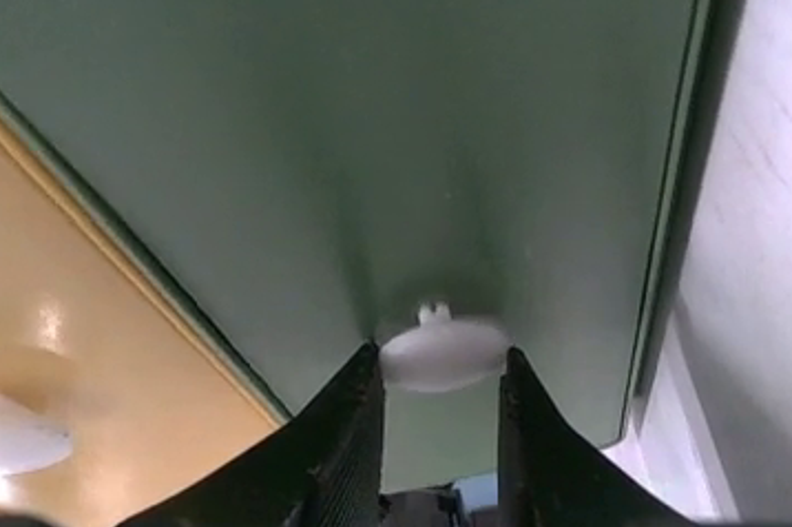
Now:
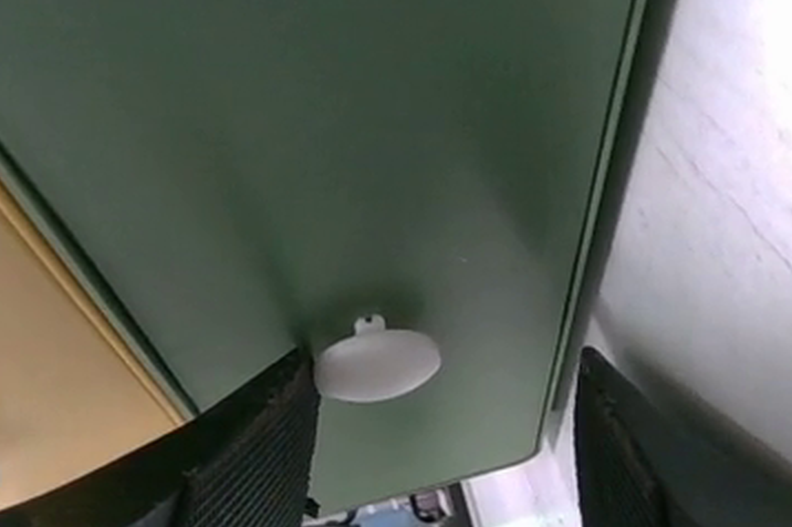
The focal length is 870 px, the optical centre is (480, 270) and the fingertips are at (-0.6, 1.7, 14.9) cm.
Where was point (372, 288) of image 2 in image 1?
[442, 275]
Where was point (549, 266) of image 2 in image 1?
[625, 252]
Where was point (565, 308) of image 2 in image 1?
[642, 297]
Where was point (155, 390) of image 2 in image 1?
[226, 371]
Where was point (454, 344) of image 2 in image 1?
[532, 331]
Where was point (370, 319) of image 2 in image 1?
[435, 308]
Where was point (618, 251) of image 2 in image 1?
[695, 245]
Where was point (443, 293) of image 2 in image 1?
[518, 280]
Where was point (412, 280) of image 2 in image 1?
[486, 266]
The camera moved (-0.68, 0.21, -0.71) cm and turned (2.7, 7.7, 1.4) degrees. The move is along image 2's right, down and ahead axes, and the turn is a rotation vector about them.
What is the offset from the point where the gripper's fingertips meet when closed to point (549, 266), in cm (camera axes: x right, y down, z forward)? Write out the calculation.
Same point in image 1: (625, 252)
Lens distortion: small
With the camera's turn undone = (625, 252) rotated by (-2.7, -7.7, -1.4) degrees = (507, 291)
Disparity in x = 507 - 549 = -42 px
Pixels from centre = 507 - 480 = 27 px
Depth = (focal length × move right - pixels from centre × move ahead) / disparity = (870 × (-0.68) - 27 × (-0.71)) / (-42) = (-591.6 - (-19.17)) / (-42) = -572.43 / (-42) = 13.6 cm
Right of the camera = (x - centre x) × depth / focal length = (549 - 480) × 13.6 / 870 = 1.1 cm
Down from the camera = (y - centre y) × depth / focal length = (266 - 270) × 13.6 / 870 = -0.1 cm
Offset = (right, down, depth) - fingertips = (1.1, -0.1, 13.6) - (-0.6, 1.7, 14.9) = (1.7, -1.8, -1.3) cm
Between the fingers? no
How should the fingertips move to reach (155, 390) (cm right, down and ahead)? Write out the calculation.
Same point in image 1: (226, 371)
Lens distortion: small
With the camera's turn undone = (226, 371) rotated by (-2.7, -7.7, -1.4) degrees = (94, 427)
Disparity in x = 94 - 155 = -61 px
Pixels from centre = 94 - 480 = -386 px
Depth = (focal length × move right - pixels from centre × move ahead) / disparity = (870 × (-0.68) - (-386) × (-0.71)) / (-61) = (-591.6 - 274.06) / (-61) = -865.66 / (-61) = 14.2 cm
Right of the camera = (x - centre x) × depth / focal length = (155 - 480) × 14.2 / 870 = -5.3 cm
Down from the camera = (y - centre y) × depth / focal length = (390 - 270) × 14.2 / 870 = 2.0 cm
Offset = (right, down, depth) - fingertips = (-5.3, 2.0, 14.2) - (-0.6, 1.7, 14.9) = (-4.7, 0.3, -0.7) cm
Between the fingers? maybe
